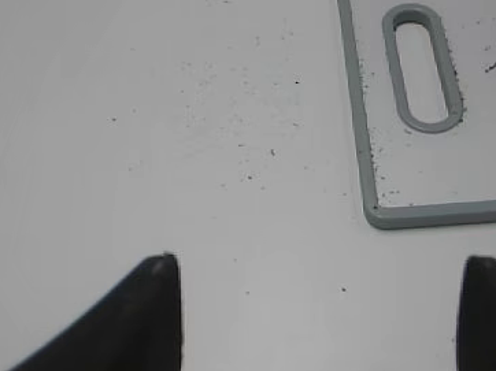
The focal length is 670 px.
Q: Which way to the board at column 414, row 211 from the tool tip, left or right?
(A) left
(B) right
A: (B)
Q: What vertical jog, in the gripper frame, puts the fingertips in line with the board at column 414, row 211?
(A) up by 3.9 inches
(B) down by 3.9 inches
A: (B)
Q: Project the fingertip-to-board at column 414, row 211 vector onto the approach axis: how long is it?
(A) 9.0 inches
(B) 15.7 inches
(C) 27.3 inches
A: (A)
